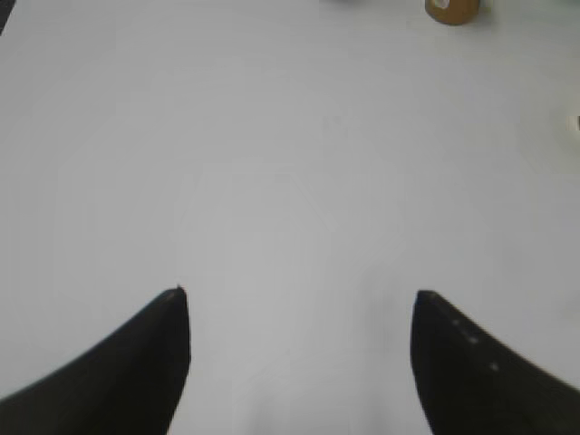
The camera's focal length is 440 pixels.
Determine the additional camera distance of the surface at x=310, y=55 over the surface at x=527, y=415.
Answer: 359 millimetres
Tell me the distance between the camera and the surface at x=415, y=135.
Answer: 385 millimetres
Work out how far the surface at x=262, y=227 is from the camera's viewpoint.
Answer: 345 millimetres
